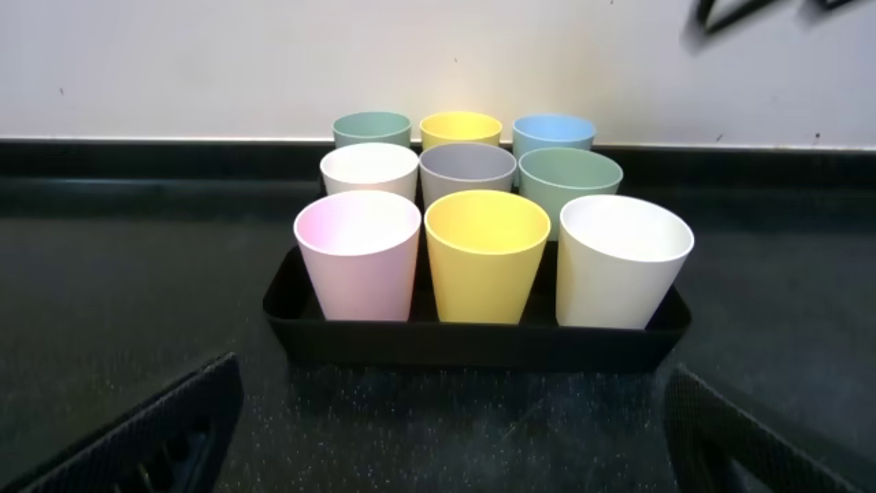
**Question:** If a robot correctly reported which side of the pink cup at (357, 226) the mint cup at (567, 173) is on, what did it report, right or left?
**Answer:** right

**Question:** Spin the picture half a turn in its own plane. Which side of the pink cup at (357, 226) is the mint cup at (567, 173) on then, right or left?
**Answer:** left

